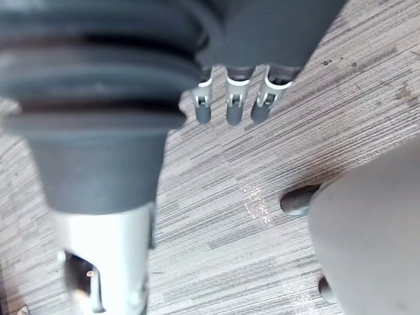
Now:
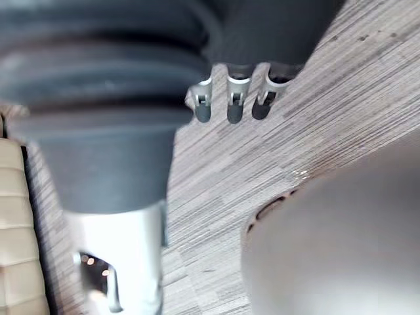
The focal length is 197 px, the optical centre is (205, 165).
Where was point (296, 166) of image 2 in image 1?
[250, 179]
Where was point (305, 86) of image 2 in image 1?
hidden
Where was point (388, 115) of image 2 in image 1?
[335, 142]
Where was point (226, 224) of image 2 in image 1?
[179, 229]
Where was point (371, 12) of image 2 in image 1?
[338, 37]
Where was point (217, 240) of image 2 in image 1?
[169, 243]
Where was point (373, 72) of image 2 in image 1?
[329, 99]
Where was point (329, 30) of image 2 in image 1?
hidden
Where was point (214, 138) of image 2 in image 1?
[177, 140]
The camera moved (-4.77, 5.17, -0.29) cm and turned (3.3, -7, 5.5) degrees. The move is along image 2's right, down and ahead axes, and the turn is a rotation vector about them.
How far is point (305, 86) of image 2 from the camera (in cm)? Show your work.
Match in image 1: hidden, so can't triangulate
Depth ≈ 53.1 cm
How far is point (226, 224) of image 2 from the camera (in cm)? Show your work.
Match in image 1: (179, 229)
Lens distortion: small
Corrected for the turn = (179, 229) rotated by (-3.3, 7, -5.5) degrees = (210, 242)
Disparity in y = 242 - 224 = 18 px
Pixels from centre = 242 - 165 = 77 px
Depth = (focal length * move down - pixels from centre * move ahead) / disparity = (197 * 5.17 - 77 * (-0.29)) / 18 = (1018.49 - (-22.33)) / 18 = 1040.82 / 18 = 57.8 cm
